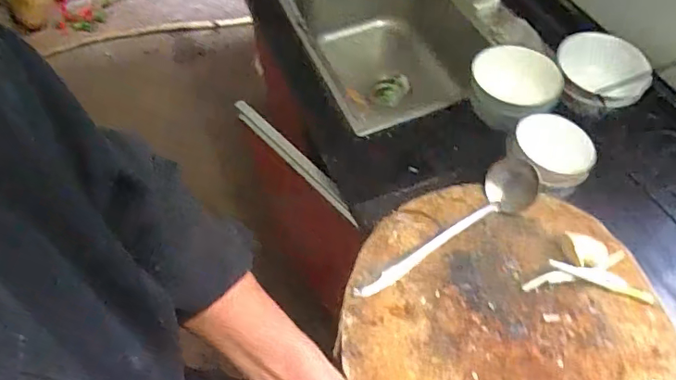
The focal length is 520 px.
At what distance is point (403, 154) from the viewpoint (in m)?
0.849

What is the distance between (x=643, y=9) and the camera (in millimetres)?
1171

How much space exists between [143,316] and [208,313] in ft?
0.233

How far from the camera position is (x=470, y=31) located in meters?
1.176

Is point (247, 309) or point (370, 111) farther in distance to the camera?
point (370, 111)

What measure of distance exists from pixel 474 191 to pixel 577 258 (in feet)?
0.485

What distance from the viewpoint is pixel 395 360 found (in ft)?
1.835

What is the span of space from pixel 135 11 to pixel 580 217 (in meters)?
2.025

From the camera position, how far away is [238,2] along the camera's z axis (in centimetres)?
215.2

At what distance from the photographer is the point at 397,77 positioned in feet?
3.867

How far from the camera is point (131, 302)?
0.330 meters

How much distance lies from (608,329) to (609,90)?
1.172 feet

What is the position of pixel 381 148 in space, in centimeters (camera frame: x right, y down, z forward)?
(7.1, -6.8, 85.6)

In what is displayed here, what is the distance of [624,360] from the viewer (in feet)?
1.783

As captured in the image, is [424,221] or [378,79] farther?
[378,79]

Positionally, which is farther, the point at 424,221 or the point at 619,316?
the point at 424,221

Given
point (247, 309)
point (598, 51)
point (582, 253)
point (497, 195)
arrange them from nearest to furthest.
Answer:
point (247, 309) → point (582, 253) → point (497, 195) → point (598, 51)

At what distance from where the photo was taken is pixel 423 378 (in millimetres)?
547

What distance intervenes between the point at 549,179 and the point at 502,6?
467mm

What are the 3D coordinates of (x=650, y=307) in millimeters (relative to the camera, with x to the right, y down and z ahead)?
(347, 130, 574)

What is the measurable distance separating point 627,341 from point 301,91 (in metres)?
0.652

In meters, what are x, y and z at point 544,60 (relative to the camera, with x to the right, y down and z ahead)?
(0.323, -0.202, 0.809)

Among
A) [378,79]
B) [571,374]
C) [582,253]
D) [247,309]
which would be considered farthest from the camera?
[378,79]
